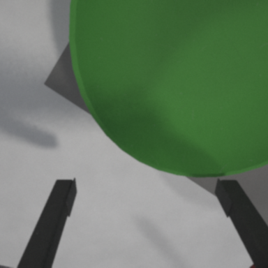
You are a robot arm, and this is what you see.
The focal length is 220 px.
- Kindly provide the distance between the point at [258, 91] and the bowl located at [195, 79].
- 0.046 meters.
- Depth of the bowl located at [195, 79] from the viewer?
- 0.156 meters.
- Based on this photo, what's the distance between the point at [131, 4] and the point at [233, 9]?
- 0.062 meters.
- Determine the additional camera distance of the point at [114, 155] over the point at [131, 4].
- 0.059 meters.
- Let me know the depth of the point at [233, 9].
- 0.137 meters.
- Can you measure the point at [49, 152] to the point at [95, 153]?
- 0.038 meters.
- Is the point at [49, 152] at less than 0.11 meters from the camera?
- Nope.
- Please tell me the depth of the point at [95, 153] as seen from the camera.
- 0.186 meters.
